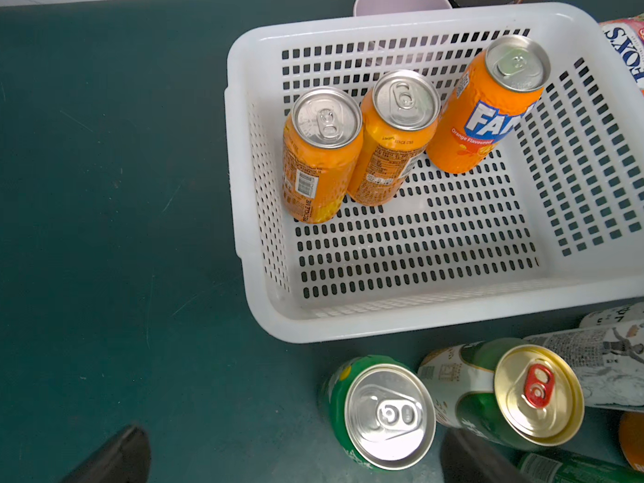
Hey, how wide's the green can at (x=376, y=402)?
0.061 metres

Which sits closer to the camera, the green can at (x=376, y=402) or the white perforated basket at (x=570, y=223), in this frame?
The green can

